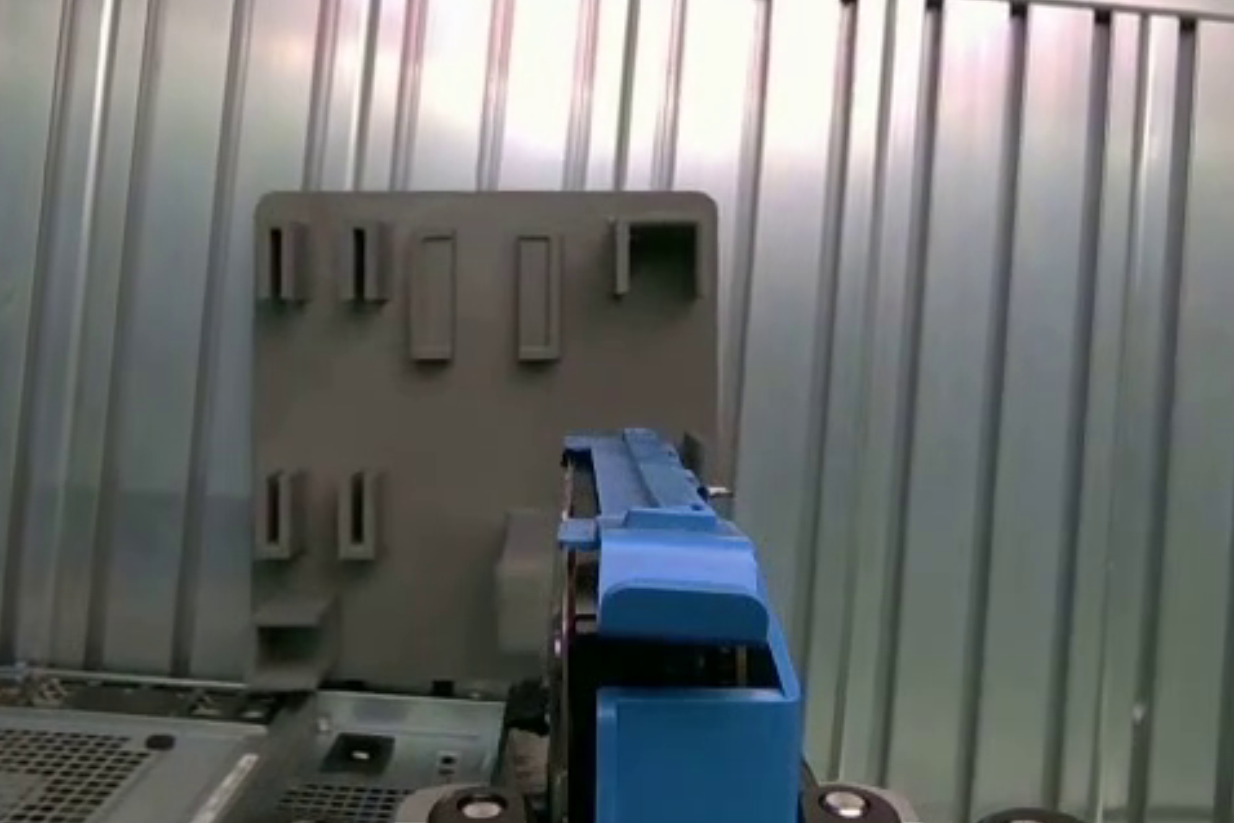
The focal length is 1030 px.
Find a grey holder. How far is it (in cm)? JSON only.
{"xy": [440, 334], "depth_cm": 45.0}
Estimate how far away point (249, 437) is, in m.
0.461
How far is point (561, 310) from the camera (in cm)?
45.5
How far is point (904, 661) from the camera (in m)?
0.462
